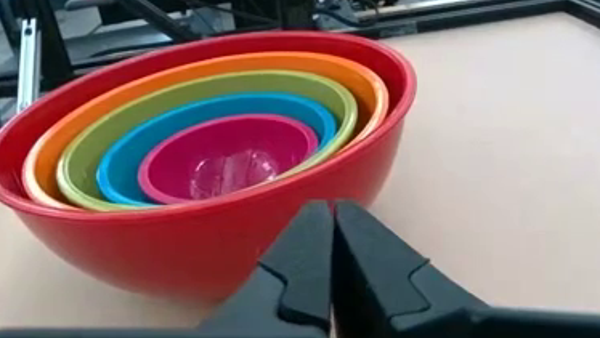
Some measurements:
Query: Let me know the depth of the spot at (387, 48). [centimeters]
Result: ~33.1 cm
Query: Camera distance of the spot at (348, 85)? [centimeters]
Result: ~34.8 cm
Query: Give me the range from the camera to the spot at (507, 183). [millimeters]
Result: ~403 mm
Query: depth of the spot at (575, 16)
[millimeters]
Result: ~738 mm
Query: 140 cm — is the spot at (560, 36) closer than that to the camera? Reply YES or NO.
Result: YES
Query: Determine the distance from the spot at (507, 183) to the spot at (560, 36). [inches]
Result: ~14.8 in
